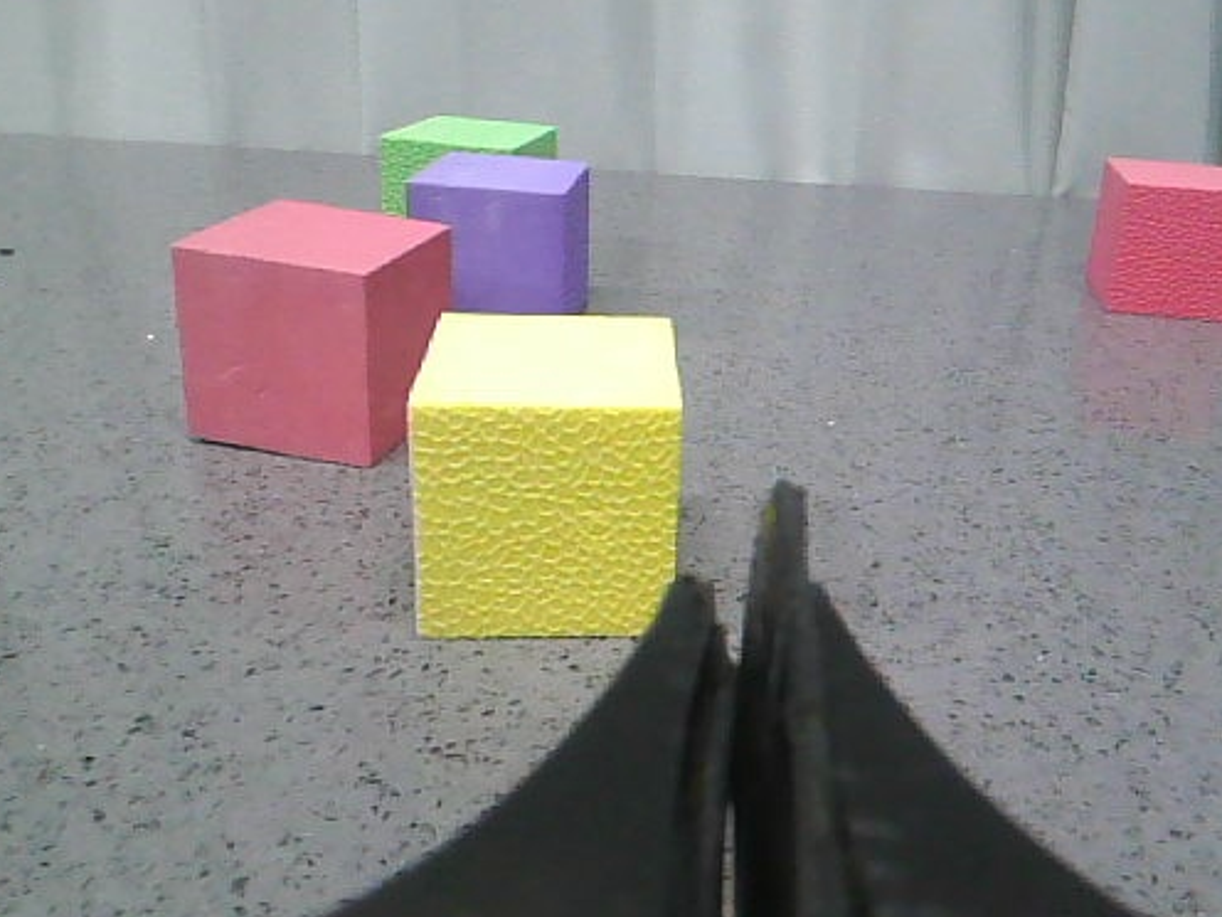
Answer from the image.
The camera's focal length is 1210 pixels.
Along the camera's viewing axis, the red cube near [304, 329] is 34.7 cm out.
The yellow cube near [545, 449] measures 5.8 cm across.
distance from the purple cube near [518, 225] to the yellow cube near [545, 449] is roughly 20.2 cm
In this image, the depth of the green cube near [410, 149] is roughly 52.0 cm.
